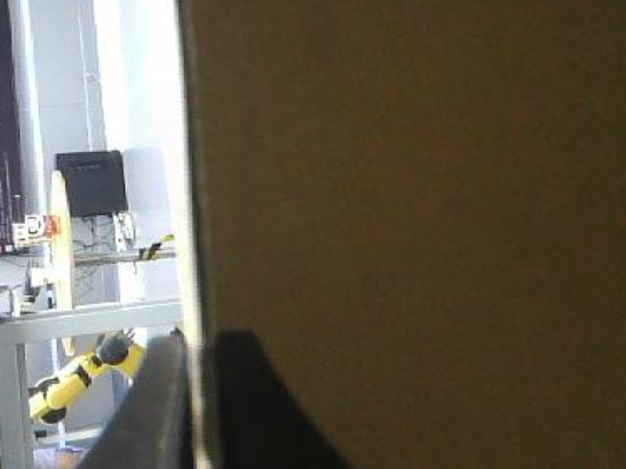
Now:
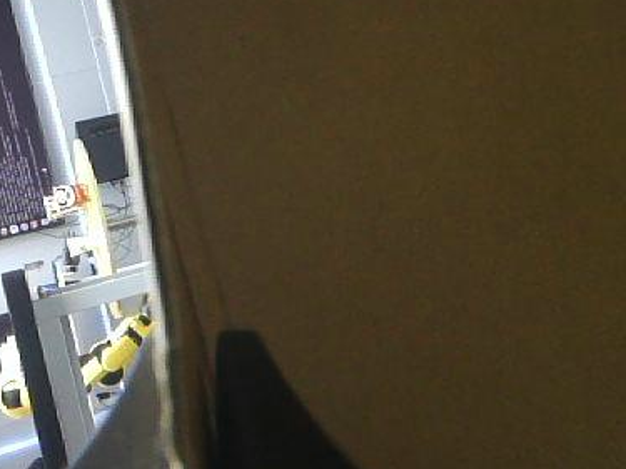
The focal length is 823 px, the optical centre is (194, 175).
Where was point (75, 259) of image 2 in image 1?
[36, 290]
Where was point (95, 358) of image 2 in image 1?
[41, 393]
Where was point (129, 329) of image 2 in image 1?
[79, 368]
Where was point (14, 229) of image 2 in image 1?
out of view
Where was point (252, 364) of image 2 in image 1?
on the gripper
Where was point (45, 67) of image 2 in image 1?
[34, 96]
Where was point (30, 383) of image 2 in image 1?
out of view
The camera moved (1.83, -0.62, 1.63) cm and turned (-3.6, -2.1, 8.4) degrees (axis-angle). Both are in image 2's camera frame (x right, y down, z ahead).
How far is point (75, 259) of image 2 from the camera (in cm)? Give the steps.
Match in image 1: (36, 290)
Lens distortion: small
Without the rotation = (36, 290) rotated by (3.6, 2.1, -8.4) degrees = (82, 257)
Parallax in x = 82 - 75 = 7 px, too small to triangulate
Estimated depth: about 263.2 cm
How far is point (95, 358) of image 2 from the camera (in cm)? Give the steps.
Match in image 1: (41, 393)
Lens distortion: small
Without the rotation = (41, 393) rotated by (3.6, 2.1, -8.4) degrees = (103, 355)
Parallax in x = 103 - 95 = 8 px, too small to triangulate
Estimated depth: about 224.9 cm
